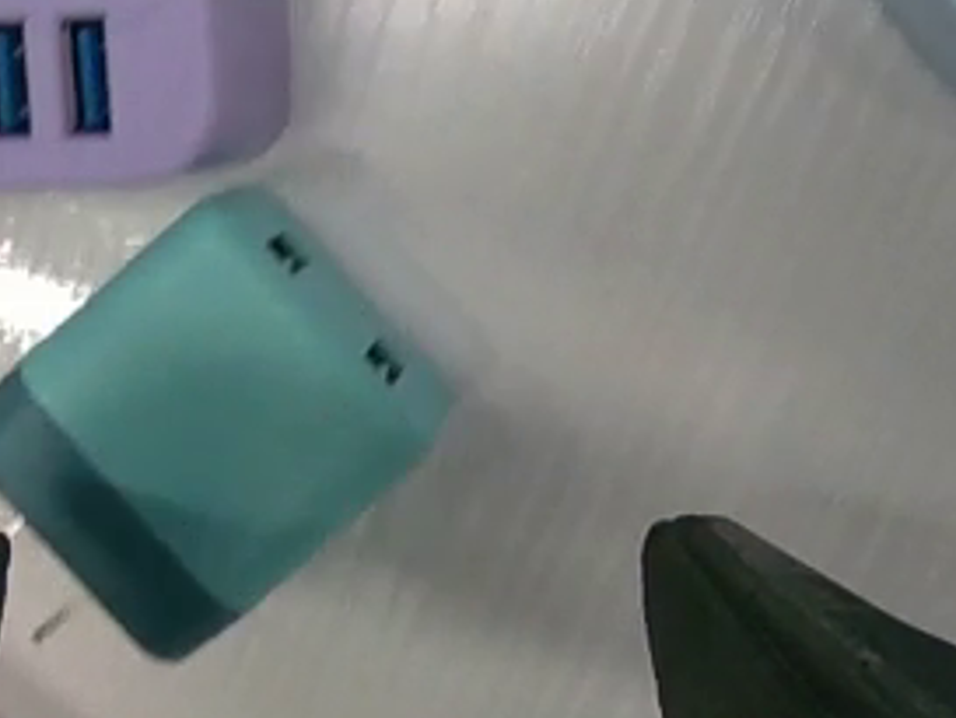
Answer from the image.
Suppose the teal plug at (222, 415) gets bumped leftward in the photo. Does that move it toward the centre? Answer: no
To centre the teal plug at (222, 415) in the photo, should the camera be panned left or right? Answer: left
